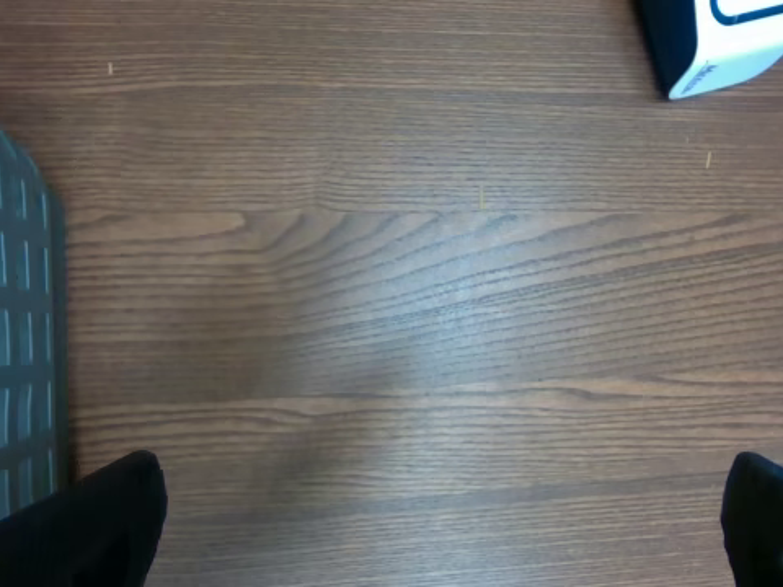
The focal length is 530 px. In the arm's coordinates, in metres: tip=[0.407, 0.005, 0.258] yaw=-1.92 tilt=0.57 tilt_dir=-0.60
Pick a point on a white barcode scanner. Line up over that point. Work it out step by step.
White barcode scanner: pixel (718, 39)
Spot straight below the gripper: (371, 383)
Gap right in the picture ≈ 0.219 m
Gap up in the picture ≈ 0.229 m
Picture right, in the arm's axes = (cos(yaw), sin(yaw)) = (cos(-1.92), sin(-1.92)) = (-0.342, -0.940)
Picture up, in the arm's axes = (-sin(yaw), cos(yaw)) = (0.940, -0.342)
Move = gap right · picture right + gap up · picture up = 0.219 · (-0.342, -0.940) + 0.229 · (0.940, -0.342) = (0.140, -0.284) m
New position = tip + move = (0.407, 0.005) + (0.140, -0.284) = (0.547, -0.279) m
Distance to move = √(0.140² + (-0.284)²) = 0.317 m
Already lined up (within 0.02 m)? 0.317 ≥ 0.02, so no
